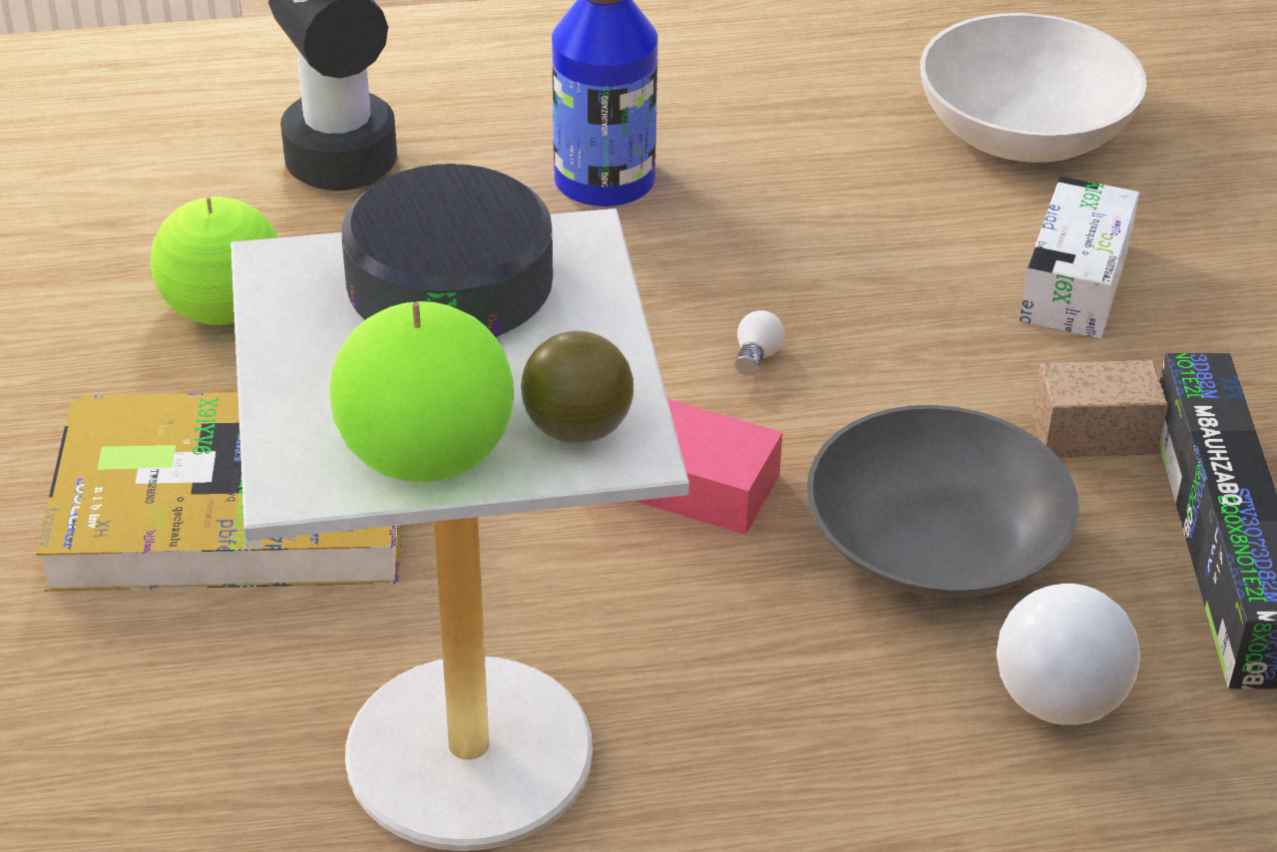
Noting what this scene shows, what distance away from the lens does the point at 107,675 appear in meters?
1.100

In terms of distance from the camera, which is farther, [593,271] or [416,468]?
[593,271]

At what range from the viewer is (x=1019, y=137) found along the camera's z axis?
1384mm

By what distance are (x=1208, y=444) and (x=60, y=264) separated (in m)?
0.671

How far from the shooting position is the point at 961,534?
1175mm

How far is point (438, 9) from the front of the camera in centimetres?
156.8

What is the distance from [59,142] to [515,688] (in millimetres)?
563

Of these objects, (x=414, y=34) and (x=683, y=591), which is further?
(x=414, y=34)

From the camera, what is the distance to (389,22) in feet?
5.099

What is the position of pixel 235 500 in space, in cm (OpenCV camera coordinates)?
(-20.6, 3.8, 115.5)

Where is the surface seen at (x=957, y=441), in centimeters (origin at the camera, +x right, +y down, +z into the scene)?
(17.0, 0.8, 120.6)

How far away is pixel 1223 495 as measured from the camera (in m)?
1.134

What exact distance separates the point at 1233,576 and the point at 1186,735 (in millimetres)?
81

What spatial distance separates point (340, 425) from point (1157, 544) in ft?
1.713

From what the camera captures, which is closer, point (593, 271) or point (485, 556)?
point (593, 271)

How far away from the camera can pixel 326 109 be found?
1378mm

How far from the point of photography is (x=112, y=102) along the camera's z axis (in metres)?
1.476
